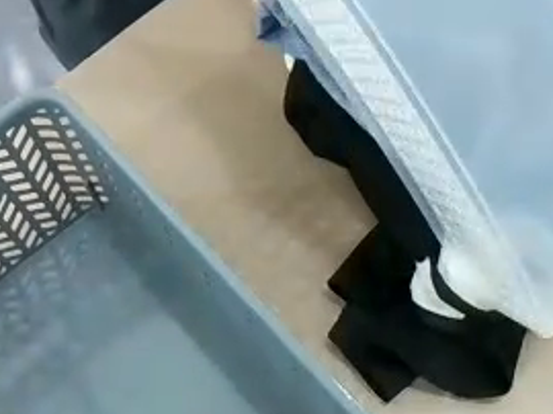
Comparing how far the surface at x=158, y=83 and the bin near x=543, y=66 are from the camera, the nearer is the bin near x=543, y=66.
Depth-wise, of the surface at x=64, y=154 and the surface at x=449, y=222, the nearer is the surface at x=449, y=222.
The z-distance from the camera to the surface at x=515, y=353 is 43.6 cm.
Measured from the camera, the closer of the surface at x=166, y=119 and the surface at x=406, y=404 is the surface at x=406, y=404.
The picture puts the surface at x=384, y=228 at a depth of 48.1 cm.
